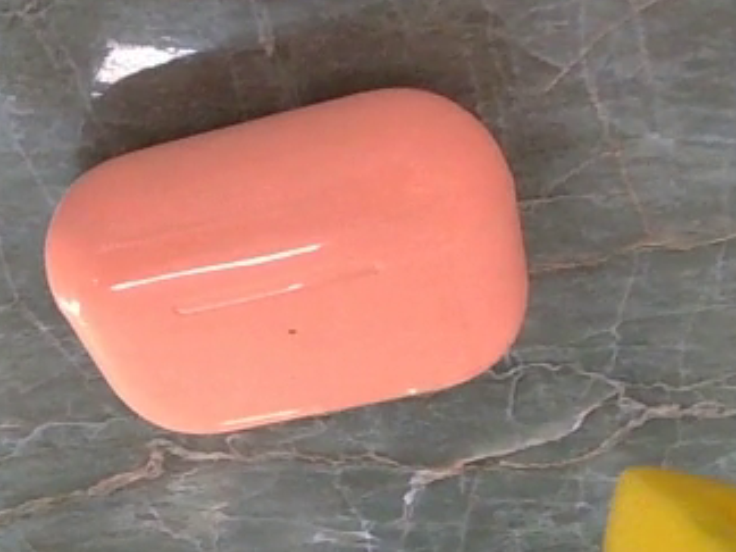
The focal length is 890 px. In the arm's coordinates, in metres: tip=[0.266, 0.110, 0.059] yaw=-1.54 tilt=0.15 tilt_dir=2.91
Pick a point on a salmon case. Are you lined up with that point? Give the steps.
Salmon case: pixel (287, 260)
Spot straight below the gripper: (271, 342)
Offset right in the picture ≈ 0.002 m
Offset up in the picture ≈ 0.014 m
Picture right, in the arm's axes = (cos(yaw), sin(yaw)) = (cos(-1.54), sin(-1.54)) = (0.031, -1.000)
Picture up, in the arm's axes = (-sin(yaw), cos(yaw)) = (1.000, 0.031)
Move = offset right * picture right + offset up * picture up = 0.002 * (0.031, -1.000) + 0.014 * (1.000, 0.031) = (0.014, -0.002) m
New position = tip + move = (0.266, 0.110) + (0.014, -0.002) = (0.280, 0.108) m
Distance to move = sqrt(0.014^2 + (-0.002)^2) = 0.014 m
Lined up (within 0.02 m)? 0.014 < 0.02, so yes
